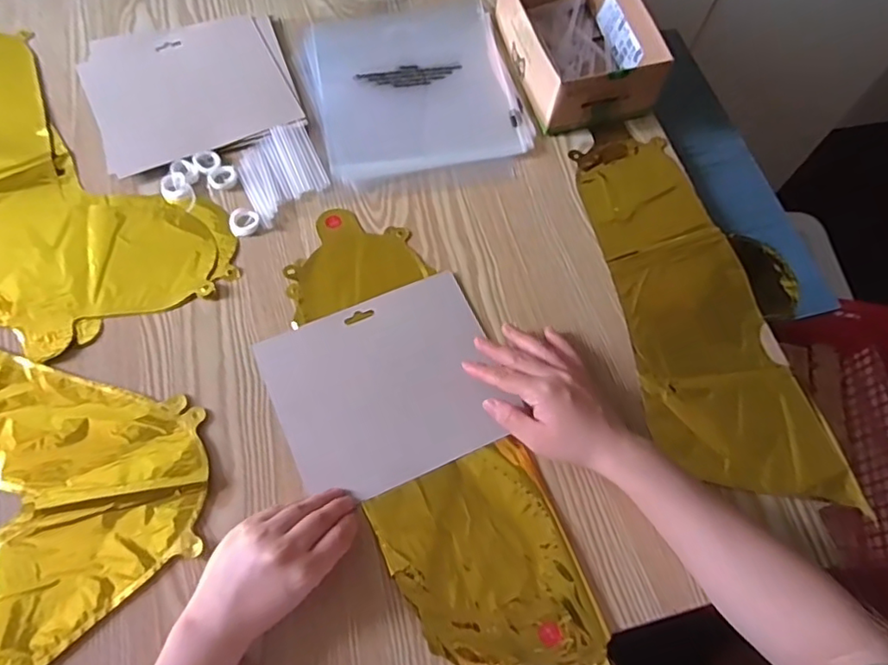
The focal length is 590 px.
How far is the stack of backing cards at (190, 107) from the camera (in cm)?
61.2
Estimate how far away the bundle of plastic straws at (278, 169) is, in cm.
57.3
